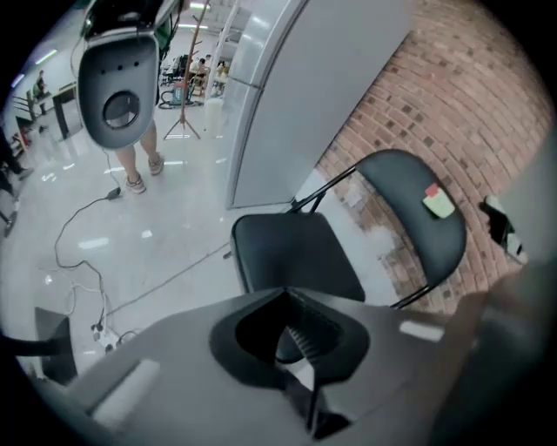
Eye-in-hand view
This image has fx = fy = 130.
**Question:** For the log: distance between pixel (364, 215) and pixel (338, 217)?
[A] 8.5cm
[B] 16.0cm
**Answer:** [B]

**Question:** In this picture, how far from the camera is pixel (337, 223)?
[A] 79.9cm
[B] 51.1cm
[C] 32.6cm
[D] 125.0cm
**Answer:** [A]

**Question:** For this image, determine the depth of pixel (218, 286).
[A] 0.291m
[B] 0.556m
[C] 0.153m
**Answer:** [B]

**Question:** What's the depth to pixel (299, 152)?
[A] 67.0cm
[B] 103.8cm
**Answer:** [A]

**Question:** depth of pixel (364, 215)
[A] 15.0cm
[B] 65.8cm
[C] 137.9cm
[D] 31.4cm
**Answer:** [B]

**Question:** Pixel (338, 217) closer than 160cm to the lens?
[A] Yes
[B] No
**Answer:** [A]

